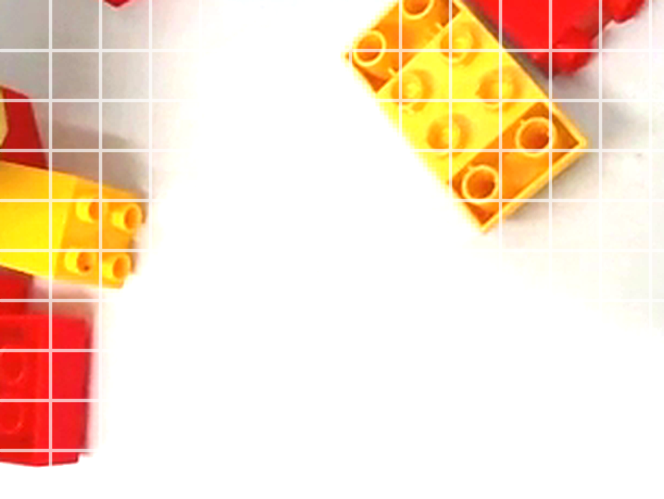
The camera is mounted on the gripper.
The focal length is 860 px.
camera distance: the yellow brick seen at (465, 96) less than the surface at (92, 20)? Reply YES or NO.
YES.
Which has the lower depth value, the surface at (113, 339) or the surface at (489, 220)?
The surface at (489, 220).
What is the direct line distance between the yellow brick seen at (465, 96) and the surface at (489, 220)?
Roughly 0.032 m.
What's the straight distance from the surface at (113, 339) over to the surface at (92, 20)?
Roughly 0.112 m.
